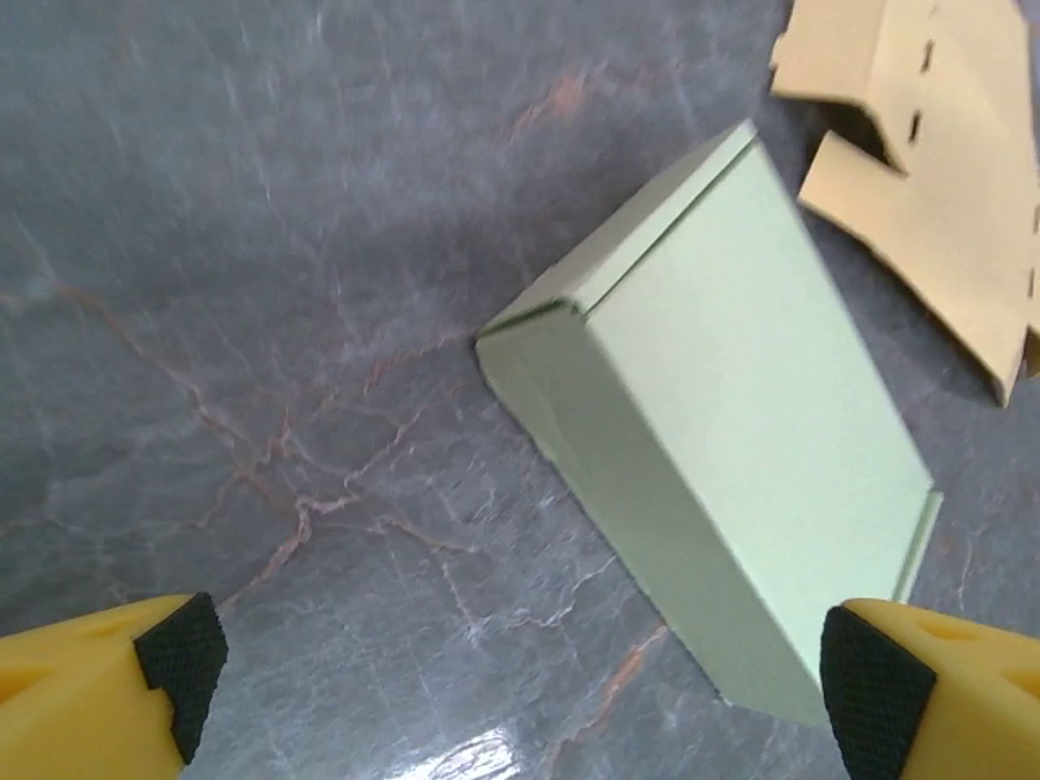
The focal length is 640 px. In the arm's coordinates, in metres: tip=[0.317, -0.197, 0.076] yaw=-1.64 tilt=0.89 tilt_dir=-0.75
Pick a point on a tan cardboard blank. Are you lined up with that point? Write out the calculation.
Tan cardboard blank: at (936, 69)
Spot straight below the gripper: (350, 591)
Error right in the picture ≈ 0.278 m
Error up in the picture ≈ 0.235 m
Picture right, in the arm's axes = (cos(yaw), sin(yaw)) = (cos(-1.64), sin(-1.64)) = (-0.069, -0.998)
Picture up, in the arm's axes = (-sin(yaw), cos(yaw)) = (0.998, -0.069)
Move = error right × picture right + error up × picture up = 0.278 × (-0.069, -0.998) + 0.235 × (0.998, -0.069) = (0.215, -0.294) m
Goal = tip + move = (0.317, -0.197) + (0.215, -0.294) = (0.532, -0.491) m
Distance to move = √(0.215² + (-0.294)²) = 0.364 m
Lined up (within 0.02 m)? 0.364 ≥ 0.02, so no
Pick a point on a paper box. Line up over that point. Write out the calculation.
Paper box: at (688, 369)
Spot straight below the gripper: (350, 591)
Error right in the picture ≈ 0.068 m
Error up in the picture ≈ 0.052 m
Picture right, in the arm's axes = (cos(yaw), sin(yaw)) = (cos(-1.64), sin(-1.64)) = (-0.069, -0.998)
Picture up, in the arm's axes = (-sin(yaw), cos(yaw)) = (0.998, -0.069)
Move = error right × picture right + error up × picture up = 0.068 × (-0.069, -0.998) + 0.052 × (0.998, -0.069) = (0.047, -0.071) m
Goal = tip + move = (0.317, -0.197) + (0.047, -0.071) = (0.364, -0.268) m
Distance to move = √(0.047² + (-0.071)²) = 0.085 m
Lined up before the move (within 0.02 m)? 0.085 ≥ 0.02, so no
